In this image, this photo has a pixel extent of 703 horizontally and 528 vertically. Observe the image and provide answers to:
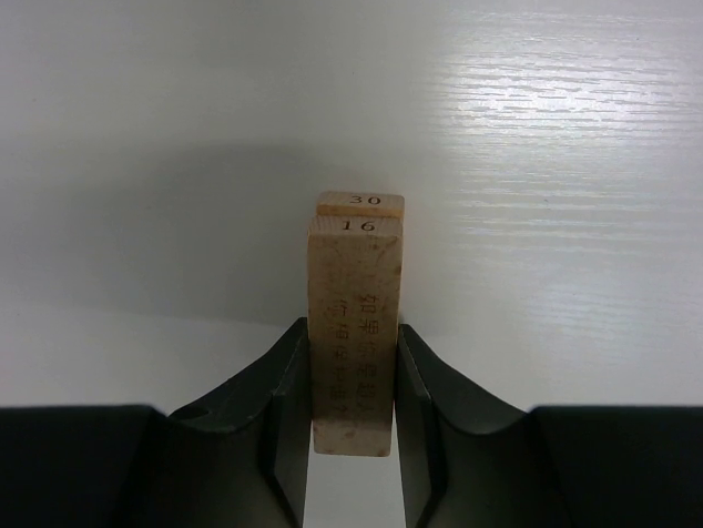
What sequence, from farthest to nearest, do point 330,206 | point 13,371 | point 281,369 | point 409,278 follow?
point 13,371, point 409,278, point 330,206, point 281,369

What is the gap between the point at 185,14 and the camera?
0.383 feet

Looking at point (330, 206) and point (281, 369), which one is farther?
point (330, 206)

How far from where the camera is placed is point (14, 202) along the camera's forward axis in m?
0.14

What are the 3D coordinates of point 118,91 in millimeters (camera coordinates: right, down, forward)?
(-67, -50, 126)

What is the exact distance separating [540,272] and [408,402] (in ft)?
0.25

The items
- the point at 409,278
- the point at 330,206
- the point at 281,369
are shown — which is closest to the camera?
the point at 281,369

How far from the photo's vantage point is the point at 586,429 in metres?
0.03

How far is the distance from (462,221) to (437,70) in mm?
43

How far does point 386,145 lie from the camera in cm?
12.6

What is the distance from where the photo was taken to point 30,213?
14.4 centimetres

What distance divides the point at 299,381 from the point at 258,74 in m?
0.08

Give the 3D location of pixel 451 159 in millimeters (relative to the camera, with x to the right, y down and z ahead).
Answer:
(29, -30, 126)

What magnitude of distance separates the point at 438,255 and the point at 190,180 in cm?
8.1

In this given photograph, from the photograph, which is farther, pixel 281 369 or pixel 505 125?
pixel 505 125

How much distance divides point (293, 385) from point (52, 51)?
0.12 meters

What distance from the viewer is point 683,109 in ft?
0.38

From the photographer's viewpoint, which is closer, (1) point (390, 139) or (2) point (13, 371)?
(1) point (390, 139)

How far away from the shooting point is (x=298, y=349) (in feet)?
0.37

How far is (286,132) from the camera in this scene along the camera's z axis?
0.416 feet

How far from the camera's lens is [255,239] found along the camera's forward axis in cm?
14.1

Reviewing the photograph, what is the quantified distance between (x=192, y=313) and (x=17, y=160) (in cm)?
7.2

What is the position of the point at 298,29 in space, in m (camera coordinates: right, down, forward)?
(-0.014, -0.062, 0.116)
